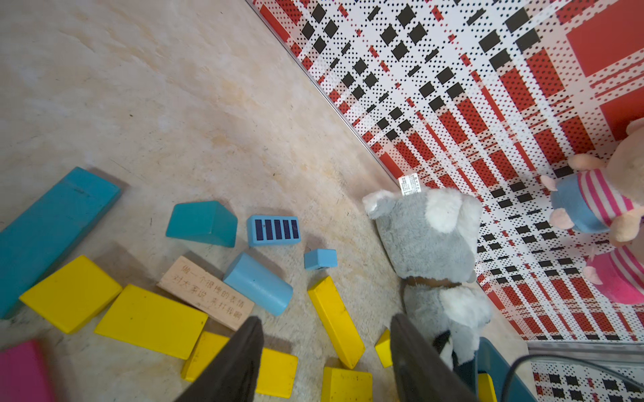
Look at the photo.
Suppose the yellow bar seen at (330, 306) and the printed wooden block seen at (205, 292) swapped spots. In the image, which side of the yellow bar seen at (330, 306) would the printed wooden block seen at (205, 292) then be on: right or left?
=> right
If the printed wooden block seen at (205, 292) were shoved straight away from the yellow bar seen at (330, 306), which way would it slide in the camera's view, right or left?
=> left
